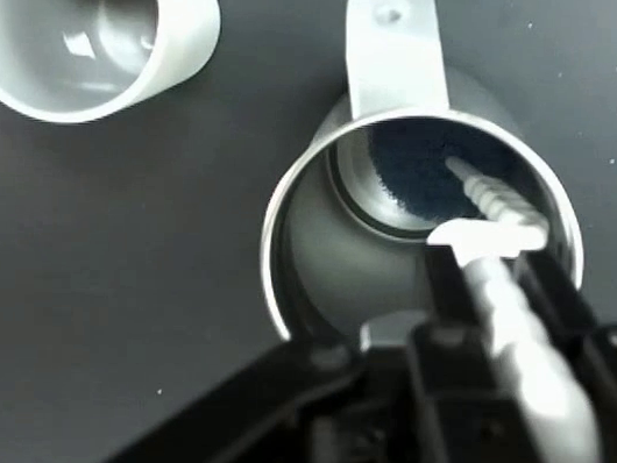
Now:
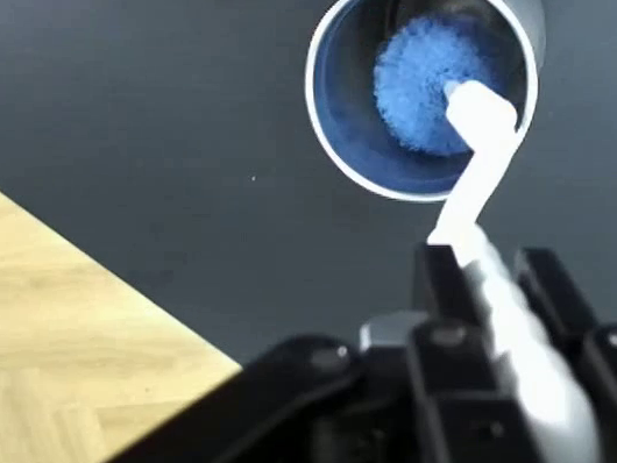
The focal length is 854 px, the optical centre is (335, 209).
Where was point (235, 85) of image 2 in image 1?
[129, 288]
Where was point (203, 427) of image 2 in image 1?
on the gripper
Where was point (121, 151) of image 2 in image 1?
out of view
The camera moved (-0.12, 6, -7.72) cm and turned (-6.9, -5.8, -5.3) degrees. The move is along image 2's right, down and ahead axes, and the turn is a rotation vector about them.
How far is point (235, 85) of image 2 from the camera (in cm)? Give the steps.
Match in image 1: (129, 288)
Lens distortion: small
Without the rotation = (129, 288) rotated by (6.9, 5.8, 5.3) degrees = (217, 169)
Parallax in y = 169 - 85 = 84 px
Pixels from centre = 169 - 209 = -40 px
Depth = (focal length * move down - pixels from centre * move ahead) / parallax = (854 * 6 - (-40) * (-7.72)) / 84 = (5124 - 308.8) / 84 = 4815.2 / 84 = 57.3 cm
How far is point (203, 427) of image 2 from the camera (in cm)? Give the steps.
Match in image 1: it moves with the camera, so can't triangulate
Depth ≈ 10.5 cm
